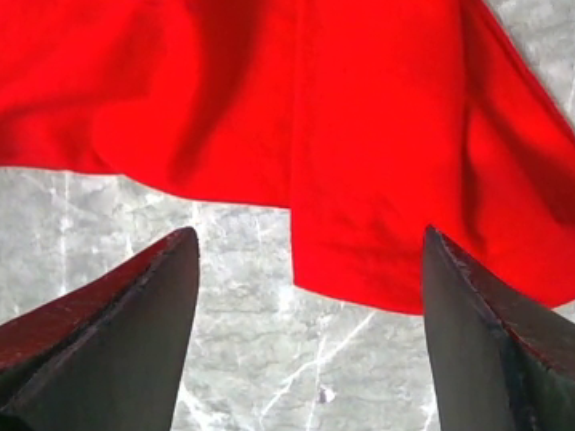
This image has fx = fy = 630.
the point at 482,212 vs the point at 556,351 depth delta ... 136 mm
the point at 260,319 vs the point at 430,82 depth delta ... 97 mm
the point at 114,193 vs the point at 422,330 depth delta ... 57 mm
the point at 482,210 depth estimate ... 214 mm
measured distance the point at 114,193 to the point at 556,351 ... 263 mm
